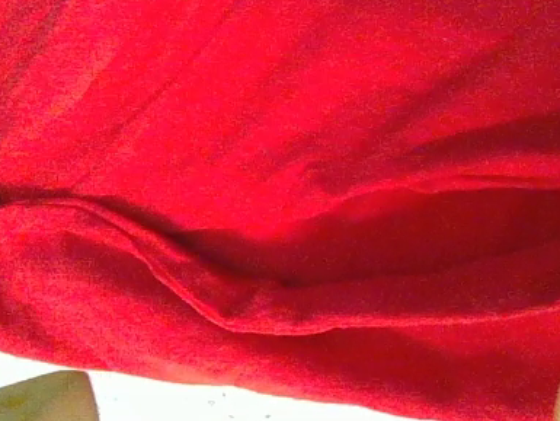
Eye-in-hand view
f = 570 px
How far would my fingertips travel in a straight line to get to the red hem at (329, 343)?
Roughly 0.11 meters.

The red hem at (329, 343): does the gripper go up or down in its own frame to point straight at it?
Down.

